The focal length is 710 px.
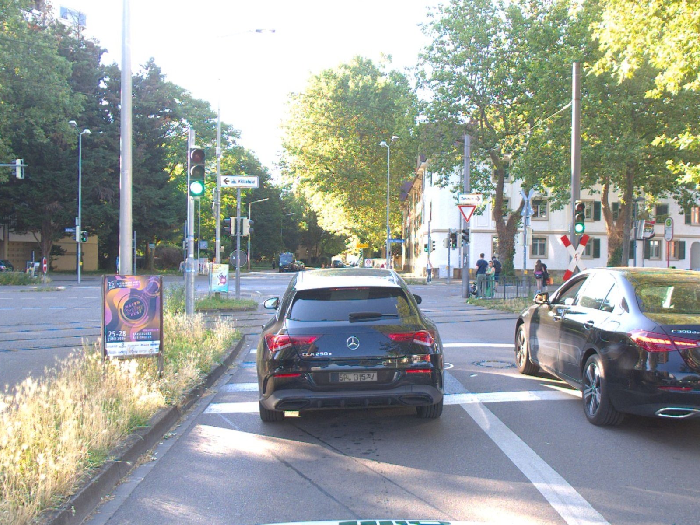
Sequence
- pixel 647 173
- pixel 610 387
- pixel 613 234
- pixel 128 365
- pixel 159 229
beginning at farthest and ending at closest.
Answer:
pixel 159 229 → pixel 613 234 → pixel 647 173 → pixel 128 365 → pixel 610 387

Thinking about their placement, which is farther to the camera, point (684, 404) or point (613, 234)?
point (613, 234)

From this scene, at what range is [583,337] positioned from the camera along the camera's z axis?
720cm

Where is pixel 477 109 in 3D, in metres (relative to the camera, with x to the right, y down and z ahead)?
(8.54, -9.83, 47.33)

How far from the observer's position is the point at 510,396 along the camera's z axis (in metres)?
7.95

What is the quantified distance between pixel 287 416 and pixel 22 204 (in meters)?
66.6

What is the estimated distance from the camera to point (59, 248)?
62.3m

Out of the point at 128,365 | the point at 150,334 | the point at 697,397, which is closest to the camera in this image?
the point at 697,397

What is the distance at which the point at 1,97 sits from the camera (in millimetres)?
42572

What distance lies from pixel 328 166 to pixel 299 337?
57072 millimetres

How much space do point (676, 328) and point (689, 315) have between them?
0.28m

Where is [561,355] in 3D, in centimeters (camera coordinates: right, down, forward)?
(235, 99, 782)

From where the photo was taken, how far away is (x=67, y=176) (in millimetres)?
52885

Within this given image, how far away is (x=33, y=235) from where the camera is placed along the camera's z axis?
6629 centimetres

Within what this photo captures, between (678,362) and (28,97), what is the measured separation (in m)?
44.4

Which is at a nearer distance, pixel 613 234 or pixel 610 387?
pixel 610 387

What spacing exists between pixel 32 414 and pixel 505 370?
244 inches

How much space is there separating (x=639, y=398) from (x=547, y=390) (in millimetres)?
2359

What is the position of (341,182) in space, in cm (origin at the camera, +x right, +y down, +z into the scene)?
(-75, -664, 6173)

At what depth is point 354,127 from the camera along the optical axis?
62900 mm

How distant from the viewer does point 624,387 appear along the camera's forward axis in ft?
20.2

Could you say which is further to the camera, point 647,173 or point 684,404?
point 647,173

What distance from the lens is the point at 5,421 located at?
4868 millimetres
